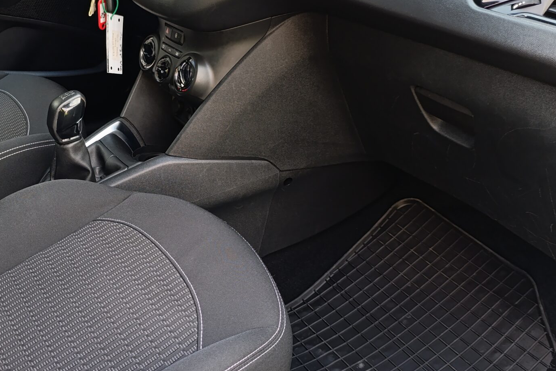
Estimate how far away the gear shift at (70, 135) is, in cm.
112.3
